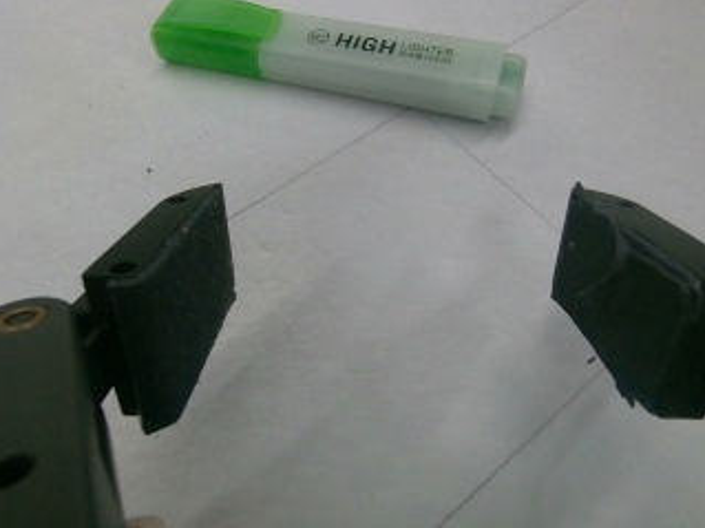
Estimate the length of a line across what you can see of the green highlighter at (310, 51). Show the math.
Actual span ≈ 12.0 cm
Opposite edges: (154, 25), (522, 88)
Span in pixels = sqrt((522 - 154)^2 + (88 - 25)^2) = 373 px
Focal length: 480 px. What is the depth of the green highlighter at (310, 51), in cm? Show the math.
Distance from the camera = focal length * actual span / span in pixels = 480 * 12.0 / 373 = 15.4 cm
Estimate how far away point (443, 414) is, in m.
0.11
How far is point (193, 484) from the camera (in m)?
0.10
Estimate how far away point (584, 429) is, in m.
0.11
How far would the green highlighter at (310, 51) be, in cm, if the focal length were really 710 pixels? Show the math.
Distance from the camera = focal length * actual span / span in pixels = 710 * 12.0 / 373 = 22.8 cm
